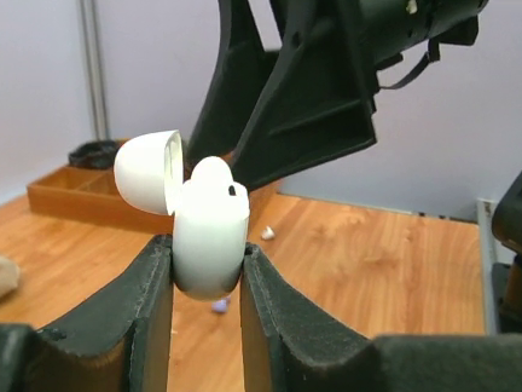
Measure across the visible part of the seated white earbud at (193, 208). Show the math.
Real span ≈ 4.7 cm
Endpoints: (148, 135), (237, 280)
Apparent span = √((237 − 148)² + (280 − 135)²) = 170 px
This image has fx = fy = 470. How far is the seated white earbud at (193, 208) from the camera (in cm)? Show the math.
Depth = focal length × real span ÷ apparent span = 470 × 4.7 ÷ 170 = 13.0 cm
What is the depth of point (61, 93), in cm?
91.1
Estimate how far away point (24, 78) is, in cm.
82.5
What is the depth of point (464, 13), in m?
0.279
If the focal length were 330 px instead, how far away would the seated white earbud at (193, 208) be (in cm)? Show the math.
Depth = focal length × real span ÷ apparent span = 330 × 4.7 ÷ 170 = 9.1 cm
